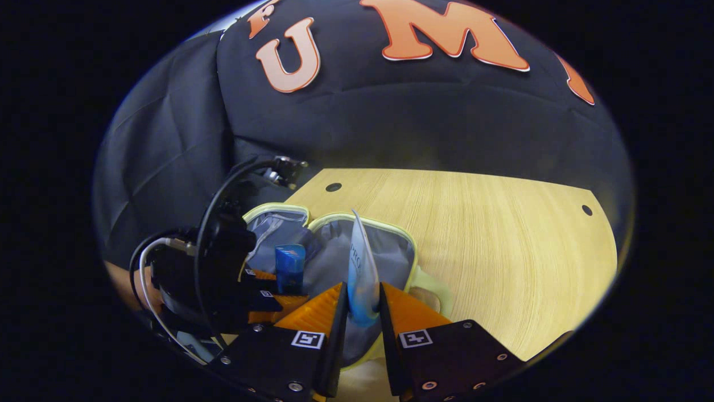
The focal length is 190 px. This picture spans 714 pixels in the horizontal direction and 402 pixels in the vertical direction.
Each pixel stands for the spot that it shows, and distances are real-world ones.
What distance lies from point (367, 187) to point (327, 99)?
1.133 feet

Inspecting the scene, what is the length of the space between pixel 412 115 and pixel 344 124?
214mm

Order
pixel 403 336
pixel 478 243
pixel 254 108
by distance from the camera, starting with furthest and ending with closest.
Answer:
pixel 254 108
pixel 478 243
pixel 403 336

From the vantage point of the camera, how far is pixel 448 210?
41.4 cm

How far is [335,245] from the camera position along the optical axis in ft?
1.268

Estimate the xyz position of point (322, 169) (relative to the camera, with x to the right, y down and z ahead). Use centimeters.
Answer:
(-14.4, -15.2, 75.3)

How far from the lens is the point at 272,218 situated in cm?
47.1

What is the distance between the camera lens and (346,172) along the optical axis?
70.4cm

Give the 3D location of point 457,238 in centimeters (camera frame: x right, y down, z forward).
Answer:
(21.3, 9.0, 33.6)

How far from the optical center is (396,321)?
8.0cm

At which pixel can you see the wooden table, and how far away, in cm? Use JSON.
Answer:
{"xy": [494, 240], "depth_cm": 29.9}

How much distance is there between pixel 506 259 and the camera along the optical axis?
0.825 feet

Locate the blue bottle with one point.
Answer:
(289, 267)

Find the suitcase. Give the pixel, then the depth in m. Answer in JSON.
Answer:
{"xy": [392, 246], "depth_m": 0.317}

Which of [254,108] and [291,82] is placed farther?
[254,108]

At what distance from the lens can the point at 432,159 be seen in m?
0.515

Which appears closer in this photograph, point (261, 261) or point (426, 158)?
point (261, 261)

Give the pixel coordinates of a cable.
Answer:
(215, 204)

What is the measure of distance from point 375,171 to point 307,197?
265mm

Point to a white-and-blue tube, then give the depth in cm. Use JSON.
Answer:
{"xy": [362, 269], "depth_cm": 11.3}

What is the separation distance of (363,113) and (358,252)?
48.6 cm

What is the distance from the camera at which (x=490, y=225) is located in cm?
33.4
